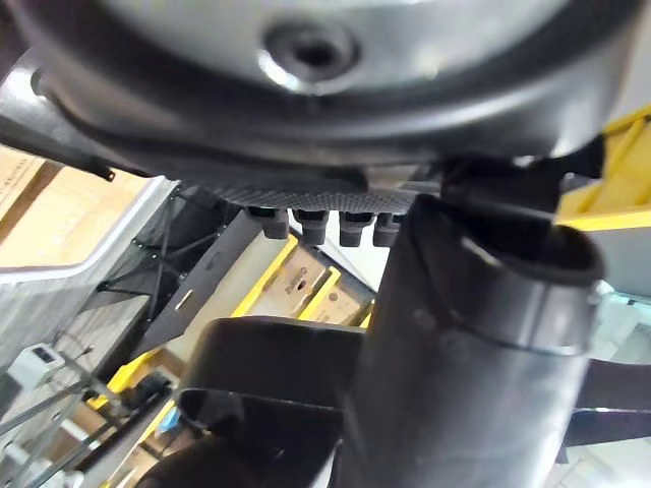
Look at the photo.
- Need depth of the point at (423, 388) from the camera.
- ~0.068 m
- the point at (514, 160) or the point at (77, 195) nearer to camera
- The point at (514, 160)
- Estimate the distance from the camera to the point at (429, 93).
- ~0.047 m
